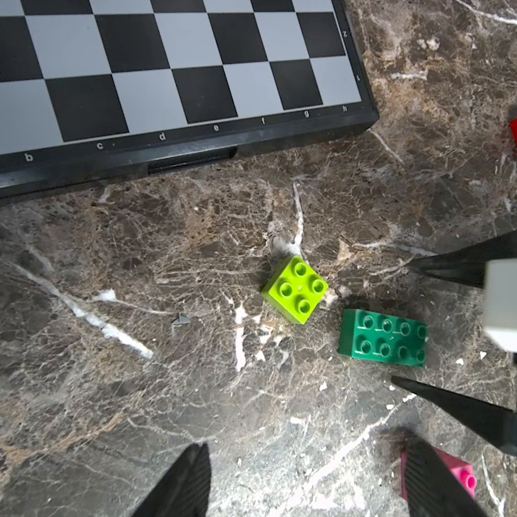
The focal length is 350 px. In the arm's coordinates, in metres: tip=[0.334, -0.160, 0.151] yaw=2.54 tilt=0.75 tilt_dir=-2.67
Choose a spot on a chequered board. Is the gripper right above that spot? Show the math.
Chequered board: pixel (11, 58)
Going straight down, the gripper lands at: (214, 384)
Gap right in the picture ~ -0.111 m
Gap up in the picture ~ 0.156 m
Picture right, in the arm's axes = (cos(yaw), sin(yaw)) = (cos(2.54), sin(2.54)) = (-0.824, 0.566)
Picture up, in the arm's axes = (-sin(yaw), cos(yaw)) = (-0.566, -0.824)
Move = gap right * picture right + gap up * picture up = -0.111 * (-0.824, 0.566) + 0.156 * (-0.566, -0.824) = (0.003, -0.191) m
Target = tip + move = (0.334, -0.160) + (0.003, -0.191) = (0.337, -0.351) m
Distance to move = sqrt(0.003**2 + (-0.191)**2) = 0.191 m
Lined up (within 0.02 m)? 0.191 >= 0.02, so no
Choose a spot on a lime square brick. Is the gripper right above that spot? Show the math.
Lime square brick: pixel (295, 289)
Going straight down, the gripper lands at: (214, 384)
Gap right in the picture ~ 0.046 m
Gap up in the picture ~ 0.056 m
Picture right, in the arm's axes = (cos(yaw), sin(yaw)) = (cos(2.54), sin(2.54)) = (-0.824, 0.566)
Picture up, in the arm's axes = (-sin(yaw), cos(yaw)) = (-0.566, -0.824)
Move = gap right * picture right + gap up * picture up = 0.046 * (-0.824, 0.566) + 0.056 * (-0.566, -0.824) = (-0.070, -0.020) m
Target = tip + move = (0.334, -0.160) + (-0.070, -0.020) = (0.264, -0.180) m
Distance to move = sqrt((-0.070)**2 + (-0.020)**2) = 0.073 m
Lined up (within 0.02 m)? 0.073 >= 0.02, so no
